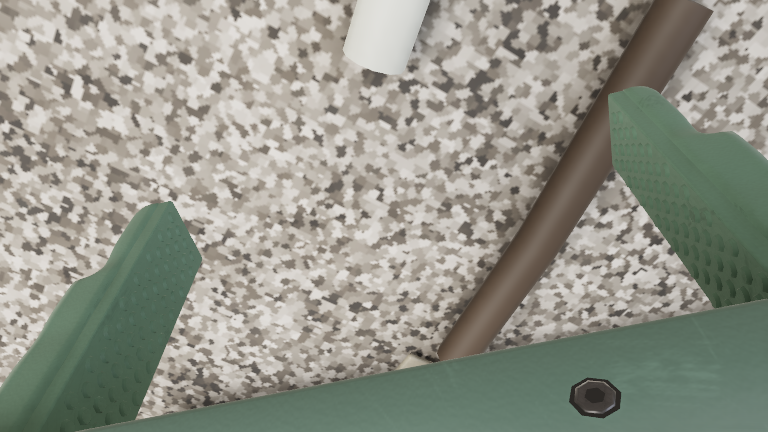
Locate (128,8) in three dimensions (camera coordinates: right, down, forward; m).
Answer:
(-0.095, -0.077, 0.221)

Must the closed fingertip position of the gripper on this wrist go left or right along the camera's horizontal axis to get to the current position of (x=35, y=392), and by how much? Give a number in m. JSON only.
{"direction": "left", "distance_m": 0.060}

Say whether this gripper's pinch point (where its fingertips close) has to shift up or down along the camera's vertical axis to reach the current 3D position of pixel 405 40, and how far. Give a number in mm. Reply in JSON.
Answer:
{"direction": "up", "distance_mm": 52}

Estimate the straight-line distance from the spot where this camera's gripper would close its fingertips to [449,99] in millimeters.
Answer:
100

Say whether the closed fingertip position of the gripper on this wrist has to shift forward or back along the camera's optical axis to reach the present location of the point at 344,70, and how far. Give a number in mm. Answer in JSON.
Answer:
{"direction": "forward", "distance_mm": 82}

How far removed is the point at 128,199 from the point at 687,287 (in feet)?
0.886

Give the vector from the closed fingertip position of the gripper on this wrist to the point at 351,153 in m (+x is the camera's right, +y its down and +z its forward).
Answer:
(-0.015, -0.018, 0.102)

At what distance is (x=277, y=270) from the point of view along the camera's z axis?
289mm

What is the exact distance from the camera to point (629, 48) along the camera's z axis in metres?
0.218

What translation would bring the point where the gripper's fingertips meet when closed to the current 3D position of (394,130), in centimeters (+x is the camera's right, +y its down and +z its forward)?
(0.3, -2.7, 9.6)

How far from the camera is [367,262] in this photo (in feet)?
0.939

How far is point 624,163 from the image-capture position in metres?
0.136

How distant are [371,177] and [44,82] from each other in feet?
0.449

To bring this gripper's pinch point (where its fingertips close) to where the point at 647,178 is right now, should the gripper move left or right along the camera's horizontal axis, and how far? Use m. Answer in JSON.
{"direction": "right", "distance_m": 0.054}

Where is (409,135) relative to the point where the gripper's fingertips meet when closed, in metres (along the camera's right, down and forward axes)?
(0.009, -0.025, 0.097)

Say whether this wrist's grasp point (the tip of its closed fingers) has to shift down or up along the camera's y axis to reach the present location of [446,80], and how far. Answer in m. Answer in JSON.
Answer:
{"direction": "up", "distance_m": 0.045}

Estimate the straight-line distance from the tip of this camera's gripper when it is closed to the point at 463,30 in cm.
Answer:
10.0

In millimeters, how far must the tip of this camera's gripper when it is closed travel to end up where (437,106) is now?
99

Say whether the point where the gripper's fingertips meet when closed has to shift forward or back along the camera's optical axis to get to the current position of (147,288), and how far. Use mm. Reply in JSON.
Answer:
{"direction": "back", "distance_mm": 20}

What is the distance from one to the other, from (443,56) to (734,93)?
0.119 metres
